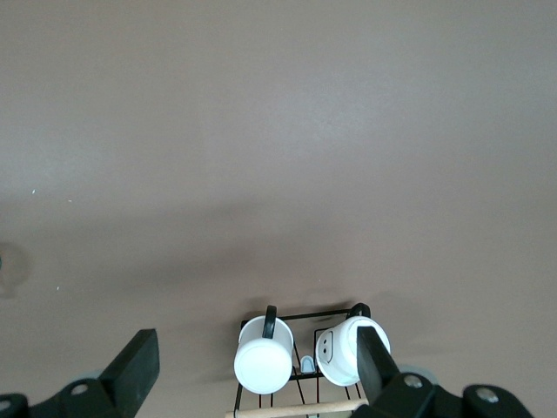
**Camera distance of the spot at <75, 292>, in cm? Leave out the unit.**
63.1

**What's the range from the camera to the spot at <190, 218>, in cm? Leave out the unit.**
60.8

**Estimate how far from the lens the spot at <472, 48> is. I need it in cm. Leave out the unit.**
55.7

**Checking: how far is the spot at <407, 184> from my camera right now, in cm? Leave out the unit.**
59.8

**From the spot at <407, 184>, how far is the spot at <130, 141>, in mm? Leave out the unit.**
492

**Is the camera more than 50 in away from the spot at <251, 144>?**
Nope

